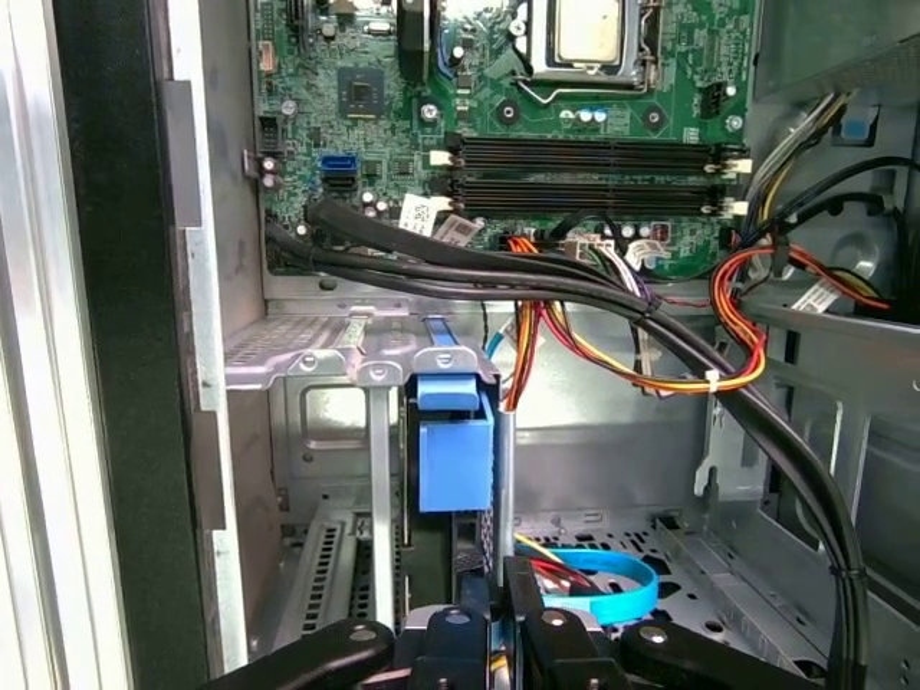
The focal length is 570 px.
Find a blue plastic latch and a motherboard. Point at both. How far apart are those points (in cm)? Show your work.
Blue plastic latch: pixel (454, 449), depth ≈ 16.2 cm
Motherboard: pixel (535, 118), depth ≈ 28.5 cm
Gap across the image ≈ 15.0 cm
Depth gap = 28.5 - 16.2 = 12.3 cm
Total distance = √(gap across the image² + depth gap²) = √(15.0² + 12.3²) = 19.4 cm
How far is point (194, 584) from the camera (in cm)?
14.3
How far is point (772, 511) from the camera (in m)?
0.346
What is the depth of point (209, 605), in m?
0.148
